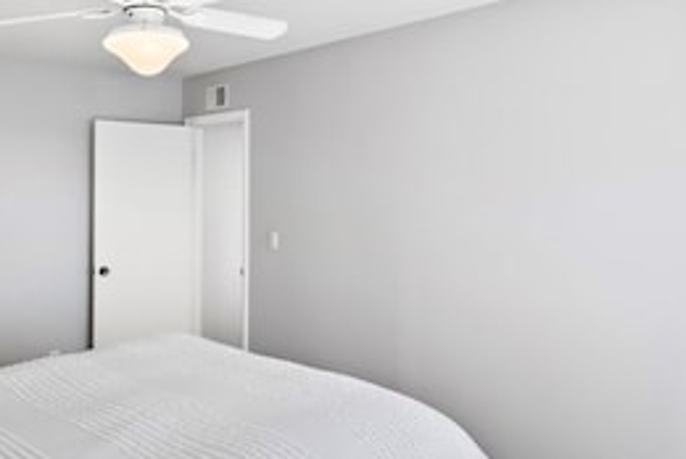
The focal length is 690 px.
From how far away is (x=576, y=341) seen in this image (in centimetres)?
306

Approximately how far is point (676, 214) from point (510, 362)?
105 cm

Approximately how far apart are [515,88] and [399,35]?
82cm

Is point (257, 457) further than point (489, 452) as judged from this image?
No

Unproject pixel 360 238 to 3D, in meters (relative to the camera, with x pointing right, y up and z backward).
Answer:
(0.10, -0.04, -4.02)

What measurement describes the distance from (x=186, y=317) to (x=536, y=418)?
2.95m

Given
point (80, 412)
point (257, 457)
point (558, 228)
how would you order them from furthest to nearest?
point (558, 228)
point (80, 412)
point (257, 457)

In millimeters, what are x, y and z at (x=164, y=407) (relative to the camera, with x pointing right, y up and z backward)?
(-597, -588, -2384)

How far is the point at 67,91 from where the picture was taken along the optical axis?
480 centimetres

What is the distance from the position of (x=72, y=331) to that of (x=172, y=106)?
1.80 m

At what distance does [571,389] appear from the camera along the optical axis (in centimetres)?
309

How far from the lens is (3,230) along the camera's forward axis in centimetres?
458

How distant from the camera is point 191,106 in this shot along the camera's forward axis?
17.4ft

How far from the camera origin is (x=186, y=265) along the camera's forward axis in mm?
5298

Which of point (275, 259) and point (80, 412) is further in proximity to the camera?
point (275, 259)

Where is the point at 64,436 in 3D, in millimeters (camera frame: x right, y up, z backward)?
(-835, -614, -2144)

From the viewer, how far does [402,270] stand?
12.4 feet

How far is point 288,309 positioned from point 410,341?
1025 mm

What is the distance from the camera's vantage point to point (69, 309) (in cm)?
488

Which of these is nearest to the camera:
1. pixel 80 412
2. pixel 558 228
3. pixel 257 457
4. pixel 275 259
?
pixel 257 457

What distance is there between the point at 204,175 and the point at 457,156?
8.19 ft

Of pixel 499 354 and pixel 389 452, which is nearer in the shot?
pixel 389 452

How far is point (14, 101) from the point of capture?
180 inches
